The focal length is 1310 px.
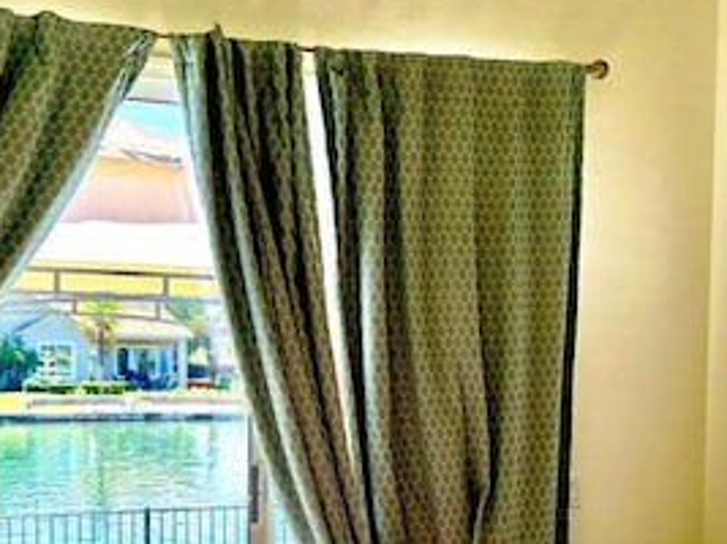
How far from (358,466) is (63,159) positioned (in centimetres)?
103

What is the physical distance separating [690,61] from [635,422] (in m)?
1.10

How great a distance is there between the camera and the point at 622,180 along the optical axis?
3833 millimetres

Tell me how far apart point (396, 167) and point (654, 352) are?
1024mm

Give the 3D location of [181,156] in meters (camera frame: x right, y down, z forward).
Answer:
(-0.46, -0.29, 3.43)

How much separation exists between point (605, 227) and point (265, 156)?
1.08m

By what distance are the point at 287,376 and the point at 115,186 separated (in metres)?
0.65

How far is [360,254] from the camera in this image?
3.37 meters

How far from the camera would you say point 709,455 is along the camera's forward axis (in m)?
3.89

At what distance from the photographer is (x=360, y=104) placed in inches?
133

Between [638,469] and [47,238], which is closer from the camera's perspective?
[47,238]

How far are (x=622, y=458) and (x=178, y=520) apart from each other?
51.4 inches

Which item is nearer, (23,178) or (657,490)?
(23,178)

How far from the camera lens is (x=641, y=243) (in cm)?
385

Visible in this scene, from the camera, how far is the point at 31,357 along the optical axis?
3.27 meters

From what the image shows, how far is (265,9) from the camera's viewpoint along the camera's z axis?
3444 mm

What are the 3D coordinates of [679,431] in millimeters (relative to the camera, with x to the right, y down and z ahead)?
(956, 479, 3870)

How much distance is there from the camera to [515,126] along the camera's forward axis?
3.55 metres

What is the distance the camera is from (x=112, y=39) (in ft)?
10.4

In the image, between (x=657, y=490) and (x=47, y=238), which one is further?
(x=657, y=490)

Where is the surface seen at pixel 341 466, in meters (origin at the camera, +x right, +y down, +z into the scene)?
(-0.06, 0.49, 3.30)
